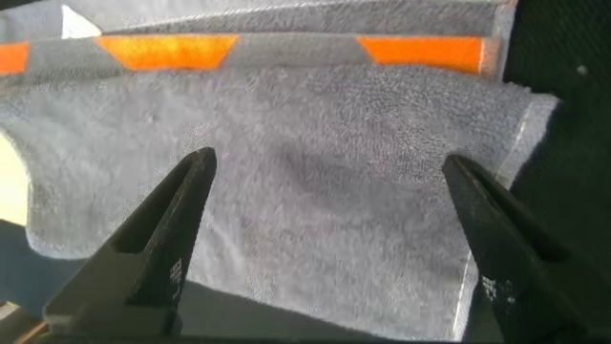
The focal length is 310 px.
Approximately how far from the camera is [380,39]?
129mm

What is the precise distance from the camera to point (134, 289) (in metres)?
0.07

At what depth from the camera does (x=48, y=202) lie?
24.9 centimetres

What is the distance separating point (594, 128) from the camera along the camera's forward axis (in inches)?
4.70

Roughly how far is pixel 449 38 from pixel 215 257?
0.616ft

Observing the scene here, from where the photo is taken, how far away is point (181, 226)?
9.3 centimetres

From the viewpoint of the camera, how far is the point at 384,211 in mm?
158

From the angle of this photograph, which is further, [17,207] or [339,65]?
[17,207]

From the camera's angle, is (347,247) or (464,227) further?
(347,247)

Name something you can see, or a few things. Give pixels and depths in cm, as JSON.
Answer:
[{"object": "grey towel", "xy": [325, 220], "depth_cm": 17.4}]

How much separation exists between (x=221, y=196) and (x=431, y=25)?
0.472 ft

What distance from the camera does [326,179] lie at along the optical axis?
6.38 inches

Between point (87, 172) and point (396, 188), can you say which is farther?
point (87, 172)

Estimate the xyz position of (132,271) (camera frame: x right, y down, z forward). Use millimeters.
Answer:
(-40, 22, 72)

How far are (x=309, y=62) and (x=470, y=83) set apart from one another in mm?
68

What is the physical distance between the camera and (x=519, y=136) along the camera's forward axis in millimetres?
122

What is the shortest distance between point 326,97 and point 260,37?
43 millimetres

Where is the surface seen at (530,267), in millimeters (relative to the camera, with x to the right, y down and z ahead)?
(56, 22, 75)
